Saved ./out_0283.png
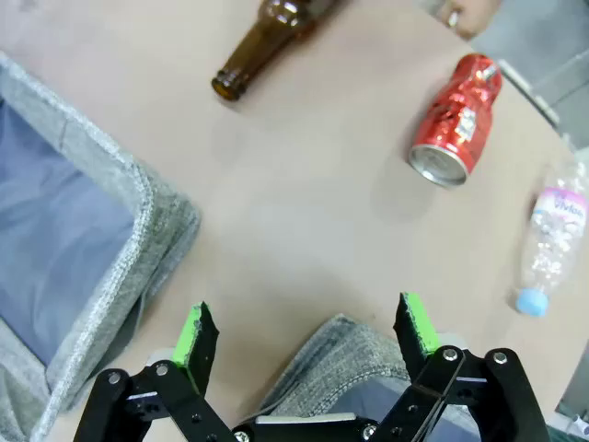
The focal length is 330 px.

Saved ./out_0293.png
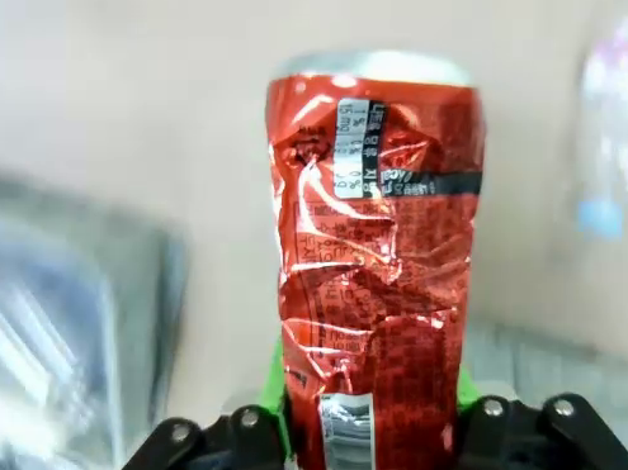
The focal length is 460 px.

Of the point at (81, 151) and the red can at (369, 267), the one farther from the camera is the point at (81, 151).
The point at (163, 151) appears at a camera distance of 35 cm.
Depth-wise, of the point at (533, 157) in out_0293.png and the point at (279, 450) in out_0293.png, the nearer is the point at (279, 450) in out_0293.png.
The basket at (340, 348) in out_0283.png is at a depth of 21 cm.
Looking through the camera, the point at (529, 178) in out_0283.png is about 29 cm away.
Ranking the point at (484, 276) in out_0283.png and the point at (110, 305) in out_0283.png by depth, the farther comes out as the point at (484, 276) in out_0283.png.
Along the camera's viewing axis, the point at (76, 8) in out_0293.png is 34 cm out.
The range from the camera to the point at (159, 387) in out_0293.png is 38 cm.
